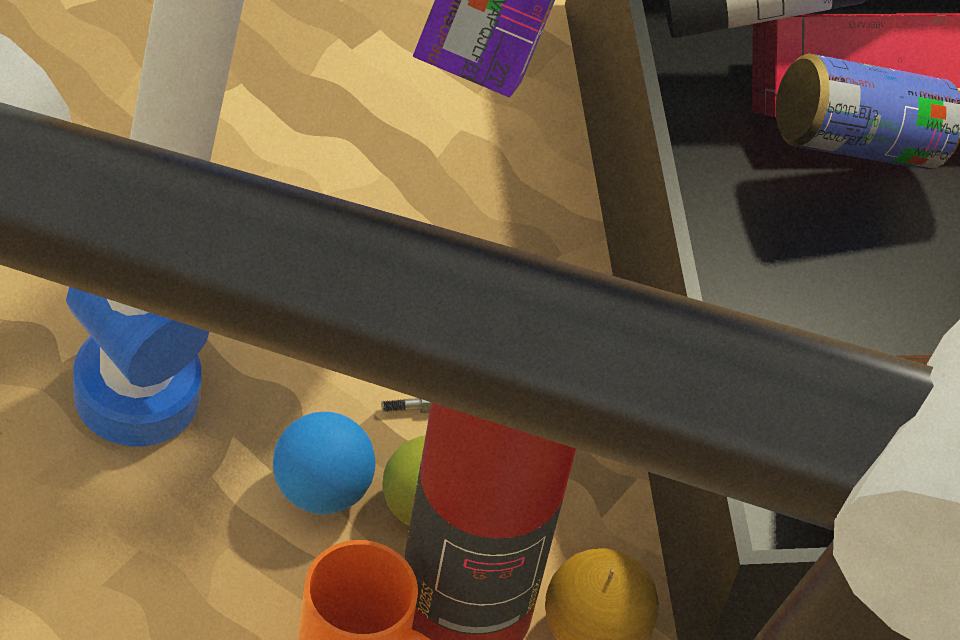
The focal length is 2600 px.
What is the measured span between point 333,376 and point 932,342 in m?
0.427

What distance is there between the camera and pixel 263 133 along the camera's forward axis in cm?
189.1

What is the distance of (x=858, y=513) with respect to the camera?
0.941m

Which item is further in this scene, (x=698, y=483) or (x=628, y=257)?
(x=628, y=257)

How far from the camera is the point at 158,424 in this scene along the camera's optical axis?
1.701 metres

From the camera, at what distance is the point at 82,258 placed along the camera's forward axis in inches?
44.23

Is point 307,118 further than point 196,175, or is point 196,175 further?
point 307,118

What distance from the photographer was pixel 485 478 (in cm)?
147.8

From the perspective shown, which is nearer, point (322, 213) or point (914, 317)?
point (322, 213)

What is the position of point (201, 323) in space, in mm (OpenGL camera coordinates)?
(-119, -2, -1112)

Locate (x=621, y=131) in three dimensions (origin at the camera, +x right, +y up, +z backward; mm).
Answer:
(98, 131, -1810)

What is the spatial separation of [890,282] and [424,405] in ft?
1.192

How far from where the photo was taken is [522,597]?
160.2 cm

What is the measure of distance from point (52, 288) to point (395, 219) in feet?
2.481

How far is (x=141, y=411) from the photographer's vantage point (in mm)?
1695

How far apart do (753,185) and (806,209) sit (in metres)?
0.043

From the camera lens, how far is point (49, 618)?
163.8 centimetres
